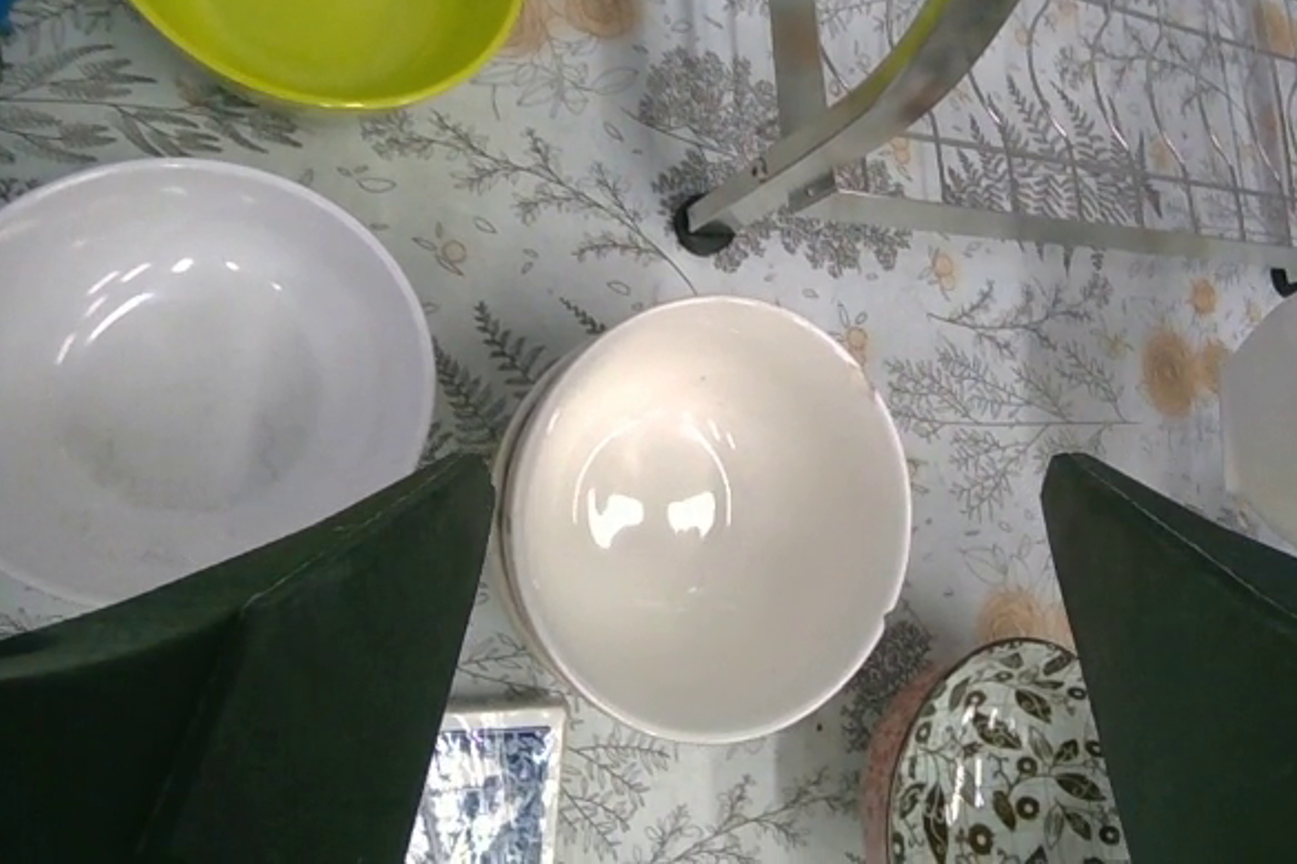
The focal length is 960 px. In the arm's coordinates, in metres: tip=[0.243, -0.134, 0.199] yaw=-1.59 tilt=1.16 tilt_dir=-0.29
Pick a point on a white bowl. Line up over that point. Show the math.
White bowl: at (163, 374)
Spot straight below the gripper: (542, 495)
Error right in the picture ~ -0.090 m
Error up in the picture ~ 0.033 m
Picture right, in the arm's axes = (cos(yaw), sin(yaw)) = (cos(-1.59), sin(-1.59)) = (-0.019, -1.000)
Picture up, in the arm's axes = (-sin(yaw), cos(yaw)) = (1.000, -0.019)
Move = error right * picture right + error up * picture up = -0.090 * (-0.019, -1.000) + 0.033 * (1.000, -0.019) = (0.035, 0.089) m
New position = tip + move = (0.243, -0.134) + (0.035, 0.089) = (0.278, -0.045) m
Length of the move = sqrt(0.035**2 + 0.089**2) = 0.096 m
Already lined up (within 0.02 m)? 0.096 >= 0.02, so no
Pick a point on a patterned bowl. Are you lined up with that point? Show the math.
Patterned bowl: at (1000, 776)
Spot straight below the gripper: (542, 495)
Error right in the picture ~ 0.208 m
Error up in the picture ~ -0.102 m
Picture right, in the arm's axes = (cos(yaw), sin(yaw)) = (cos(-1.59), sin(-1.59)) = (-0.019, -1.000)
Picture up, in the arm's axes = (-sin(yaw), cos(yaw)) = (1.000, -0.019)
Move = error right * picture right + error up * picture up = 0.208 * (-0.019, -1.000) + (-0.102) * (1.000, -0.019) = (-0.106, -0.206) m
New position = tip + move = (0.243, -0.134) + (-0.106, -0.206) = (0.137, -0.340) m
Length of the move = sqrt((-0.106)**2 + (-0.206)**2) = 0.232 m
Lined up (within 0.02 m)? 0.232 >= 0.02, so no
